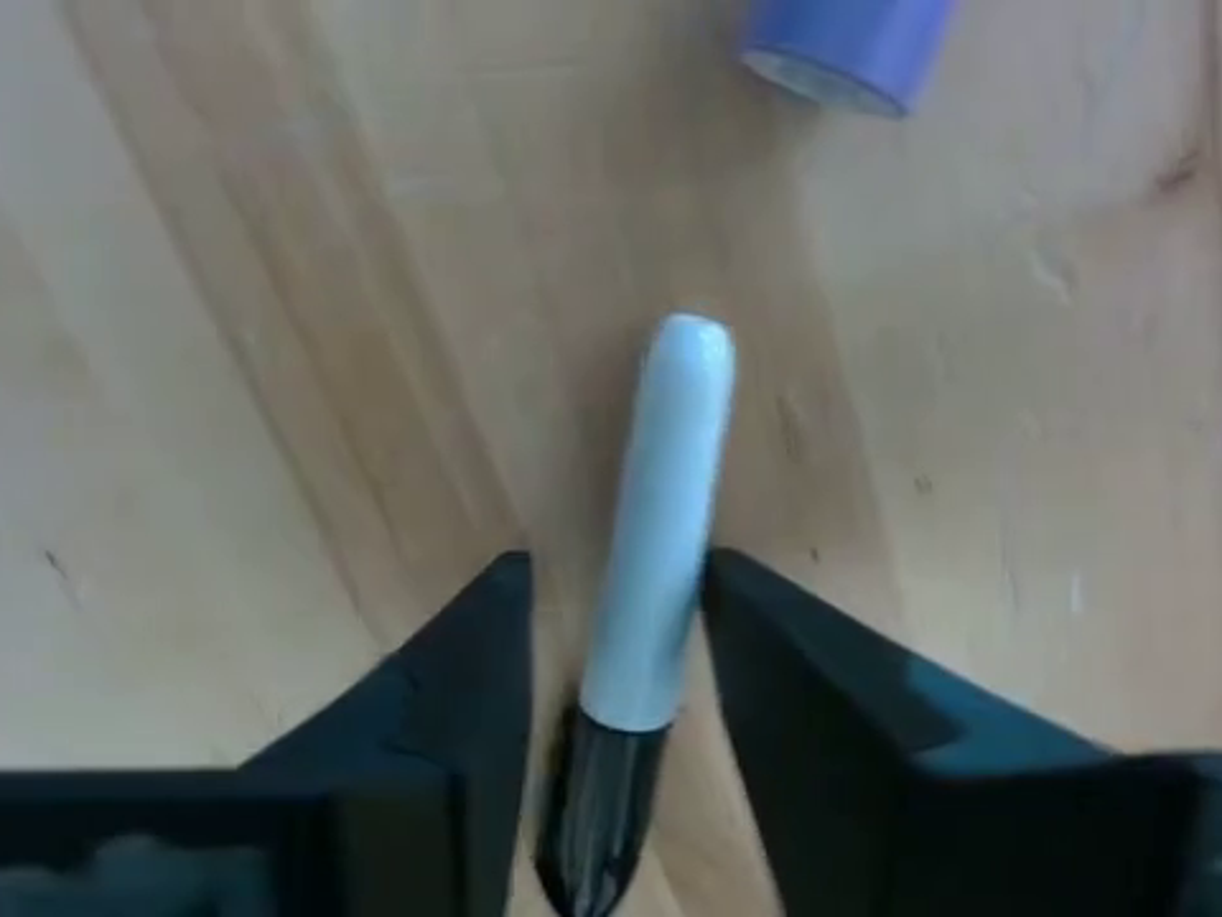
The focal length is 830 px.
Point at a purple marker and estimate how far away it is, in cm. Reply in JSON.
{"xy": [843, 49], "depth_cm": 7.6}
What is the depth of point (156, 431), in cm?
10.3
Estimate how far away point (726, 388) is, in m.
0.095
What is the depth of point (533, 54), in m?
0.087
